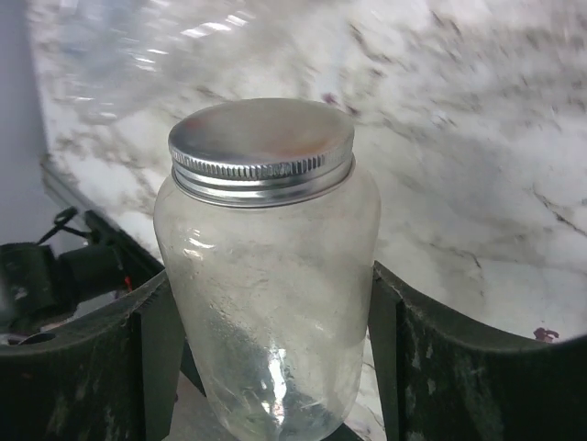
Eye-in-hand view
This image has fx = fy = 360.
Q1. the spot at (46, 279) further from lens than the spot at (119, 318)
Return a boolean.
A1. true

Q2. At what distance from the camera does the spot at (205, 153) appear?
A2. 87 mm

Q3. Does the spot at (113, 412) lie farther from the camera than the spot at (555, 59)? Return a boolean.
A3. false

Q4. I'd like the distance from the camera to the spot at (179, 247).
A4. 96 mm

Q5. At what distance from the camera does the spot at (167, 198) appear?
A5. 99 mm

